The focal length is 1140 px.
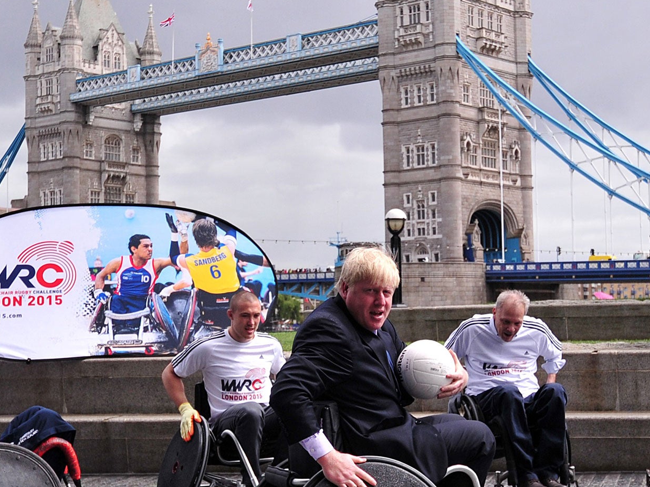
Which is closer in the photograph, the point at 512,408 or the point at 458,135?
the point at 512,408

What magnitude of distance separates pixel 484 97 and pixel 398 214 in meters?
46.3

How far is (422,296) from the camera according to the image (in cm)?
5230

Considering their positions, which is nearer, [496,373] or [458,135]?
[496,373]

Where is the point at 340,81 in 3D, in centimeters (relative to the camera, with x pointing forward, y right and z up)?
(6490, 88, 919)

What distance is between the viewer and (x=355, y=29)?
65.5 meters

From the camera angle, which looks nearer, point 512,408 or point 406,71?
point 512,408

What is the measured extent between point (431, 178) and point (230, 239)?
5438 centimetres

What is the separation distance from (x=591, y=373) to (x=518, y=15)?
61.4 meters

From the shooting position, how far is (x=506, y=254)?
63733 mm

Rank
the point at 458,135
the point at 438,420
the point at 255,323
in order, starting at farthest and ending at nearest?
the point at 458,135 → the point at 255,323 → the point at 438,420

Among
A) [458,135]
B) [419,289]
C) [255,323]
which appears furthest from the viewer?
[458,135]

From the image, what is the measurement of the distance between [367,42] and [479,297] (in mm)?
17591

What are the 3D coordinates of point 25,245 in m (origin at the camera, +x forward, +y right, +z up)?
(8.55, -2.22, -0.02)

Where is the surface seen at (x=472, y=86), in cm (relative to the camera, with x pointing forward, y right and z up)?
(6339, 818, 871)

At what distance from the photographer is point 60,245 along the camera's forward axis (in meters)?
8.57

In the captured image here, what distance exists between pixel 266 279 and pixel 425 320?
15.2ft

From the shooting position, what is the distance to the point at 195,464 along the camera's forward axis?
18.7ft

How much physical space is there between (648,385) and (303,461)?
4.58m

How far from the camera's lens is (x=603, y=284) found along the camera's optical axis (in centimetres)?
5561

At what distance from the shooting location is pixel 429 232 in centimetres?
6224

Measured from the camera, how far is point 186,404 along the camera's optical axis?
568cm

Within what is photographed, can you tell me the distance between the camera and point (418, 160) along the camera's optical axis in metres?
63.4
